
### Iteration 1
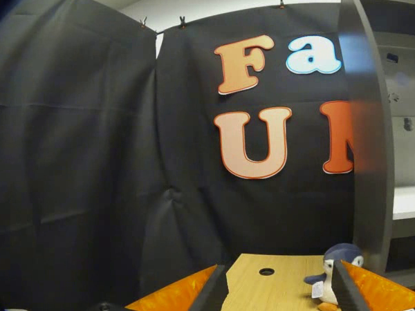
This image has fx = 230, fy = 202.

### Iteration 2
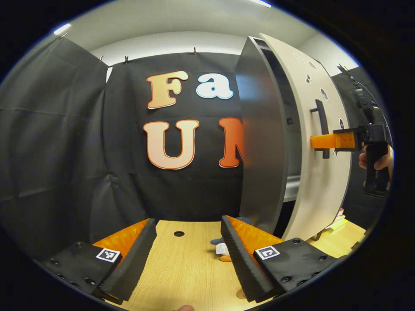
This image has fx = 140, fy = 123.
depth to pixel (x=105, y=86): 64.0 cm
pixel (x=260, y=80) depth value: 36.9 cm
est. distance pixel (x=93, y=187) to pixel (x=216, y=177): 68.8 cm
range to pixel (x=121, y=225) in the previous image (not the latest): 75.1 cm
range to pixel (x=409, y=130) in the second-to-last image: 44.5 cm
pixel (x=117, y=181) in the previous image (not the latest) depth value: 78.0 cm
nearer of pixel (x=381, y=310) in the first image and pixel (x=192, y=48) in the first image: pixel (x=381, y=310) in the first image
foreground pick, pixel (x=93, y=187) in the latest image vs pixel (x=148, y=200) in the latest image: pixel (x=93, y=187) in the latest image
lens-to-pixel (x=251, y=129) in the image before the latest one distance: 87.5 cm
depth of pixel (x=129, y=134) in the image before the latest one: 86.4 cm
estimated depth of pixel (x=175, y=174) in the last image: 76.1 cm
